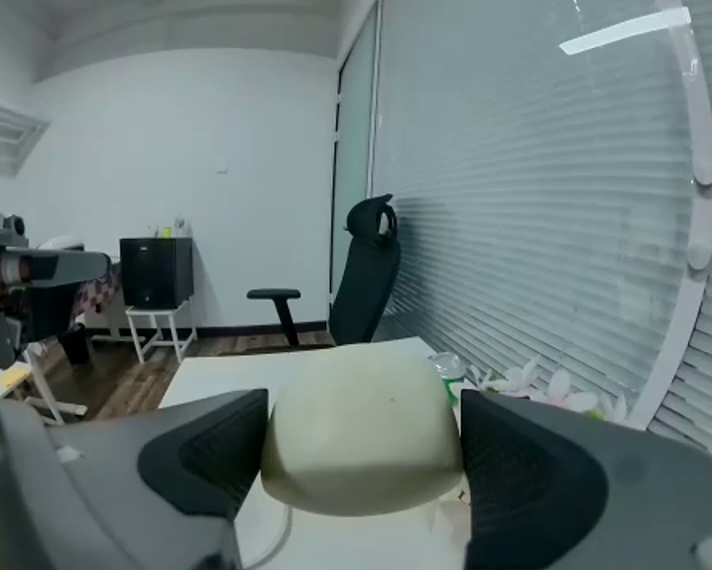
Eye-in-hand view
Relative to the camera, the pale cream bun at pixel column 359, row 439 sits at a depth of 6cm.
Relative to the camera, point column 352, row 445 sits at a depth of 6cm.
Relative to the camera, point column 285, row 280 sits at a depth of 207cm.
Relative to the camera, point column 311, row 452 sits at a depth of 6cm.
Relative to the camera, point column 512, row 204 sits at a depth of 42cm.
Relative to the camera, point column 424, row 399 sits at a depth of 8cm.
